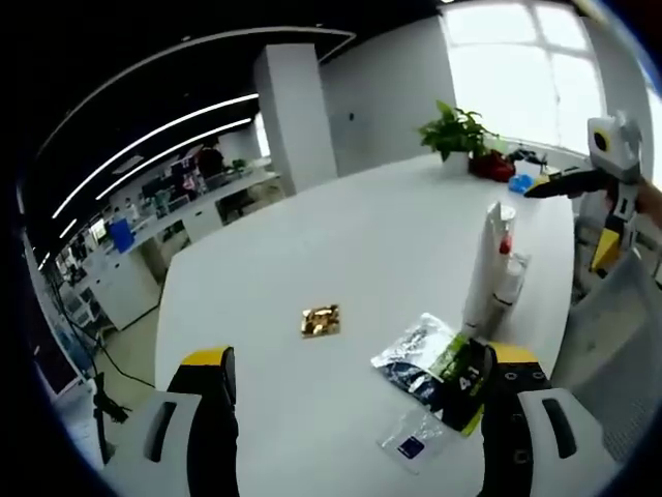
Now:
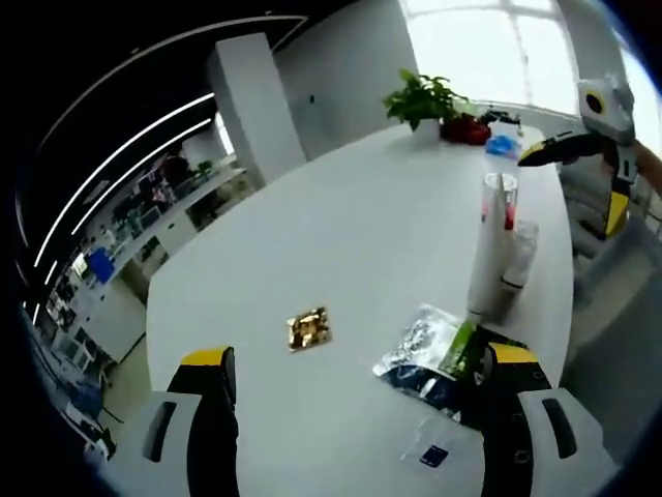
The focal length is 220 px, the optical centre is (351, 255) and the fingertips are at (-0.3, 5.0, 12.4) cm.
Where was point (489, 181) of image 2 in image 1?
[492, 211]
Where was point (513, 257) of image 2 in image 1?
[505, 277]
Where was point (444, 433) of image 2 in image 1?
[424, 427]
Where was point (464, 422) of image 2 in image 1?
[445, 421]
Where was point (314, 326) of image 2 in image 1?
[326, 319]
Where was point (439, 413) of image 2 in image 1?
[423, 408]
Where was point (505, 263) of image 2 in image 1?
[497, 282]
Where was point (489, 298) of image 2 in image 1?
[483, 313]
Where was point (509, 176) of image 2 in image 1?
[509, 207]
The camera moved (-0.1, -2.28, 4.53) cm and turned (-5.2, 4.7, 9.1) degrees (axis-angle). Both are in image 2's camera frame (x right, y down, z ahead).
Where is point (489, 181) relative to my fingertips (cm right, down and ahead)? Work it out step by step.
In image 1: (492, 211)
Lens distortion: large, but it has little effect on this depth
Without the rotation = (492, 211) rotated by (5.2, -4.7, -9.1) degrees = (461, 172)
Parallax in x = 461 − 489 = -28 px
Pixels from centre = 461 − 351 = 110 px
Depth = (focal length × move right − pixels from centre × move ahead) ÷ parallax = (220 × (-0.1) − 110 × 4.53) ÷ (-28) = (-22 − 498.3) ÷ (-28) = -520.3 ÷ (-28) = 18.6 cm
Right of the camera ≈ 14.3 cm
Down from the camera ≈ -7.7 cm
Offset = (right, down, depth) − fingertips = (14.3, -7.7, 18.6) − (-0.3, 5.0, 12.4) = (14.6, -12.7, 6.2) cm
Between the fingers? no
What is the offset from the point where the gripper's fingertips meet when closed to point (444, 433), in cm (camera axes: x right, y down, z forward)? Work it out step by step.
In image 1: (424, 427)
Lens distortion: too large to triangulate
Depth by eye ≈ 15.4 cm
Right of the camera ≈ 9.4 cm
Down from the camera ≈ 18.1 cm
Offset = (right, down, depth) − fingertips = (9.4, 18.1, 15.4) − (-0.3, 5.0, 12.4) = (9.7, 13.1, 3.0) cm
Between the fingers? no
